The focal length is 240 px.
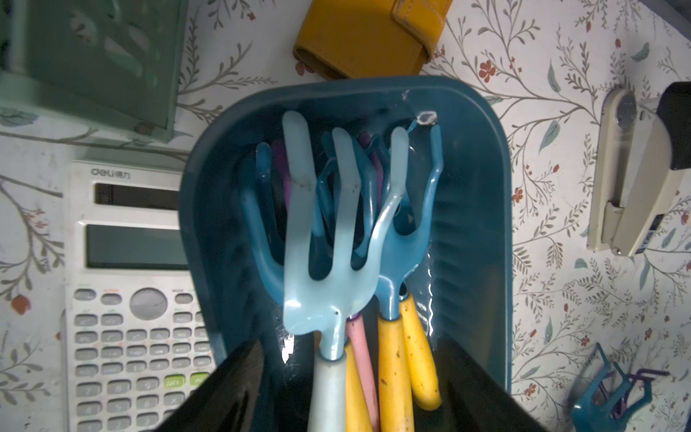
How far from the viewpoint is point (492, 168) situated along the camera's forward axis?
0.457 ft

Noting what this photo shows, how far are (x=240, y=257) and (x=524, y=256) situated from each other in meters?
0.255

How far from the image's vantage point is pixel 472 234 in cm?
16.5

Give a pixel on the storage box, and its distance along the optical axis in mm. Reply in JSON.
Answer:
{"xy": [485, 187], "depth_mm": 147}

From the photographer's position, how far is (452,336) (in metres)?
0.198

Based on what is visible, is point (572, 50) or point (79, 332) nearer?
point (79, 332)

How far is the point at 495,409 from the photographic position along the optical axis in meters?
0.061

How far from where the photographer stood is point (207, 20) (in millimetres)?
137

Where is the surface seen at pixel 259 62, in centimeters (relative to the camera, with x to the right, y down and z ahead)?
(-5.2, -8.8, 14.8)

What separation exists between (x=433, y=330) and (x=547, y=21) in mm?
263

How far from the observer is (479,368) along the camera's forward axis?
7.6 centimetres

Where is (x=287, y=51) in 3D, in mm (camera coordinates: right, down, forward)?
(-36, -96, 151)

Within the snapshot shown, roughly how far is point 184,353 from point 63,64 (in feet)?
0.474

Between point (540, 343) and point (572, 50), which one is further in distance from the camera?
point (540, 343)

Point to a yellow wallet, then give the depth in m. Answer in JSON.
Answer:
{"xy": [359, 37], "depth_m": 0.145}

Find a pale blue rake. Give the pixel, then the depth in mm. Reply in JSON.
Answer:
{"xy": [344, 241], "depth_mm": 121}

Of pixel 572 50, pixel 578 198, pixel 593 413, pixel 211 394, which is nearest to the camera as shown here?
pixel 211 394

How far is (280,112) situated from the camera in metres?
0.112

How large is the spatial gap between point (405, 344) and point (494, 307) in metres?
0.063

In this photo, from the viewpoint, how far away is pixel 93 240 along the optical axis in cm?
13.1
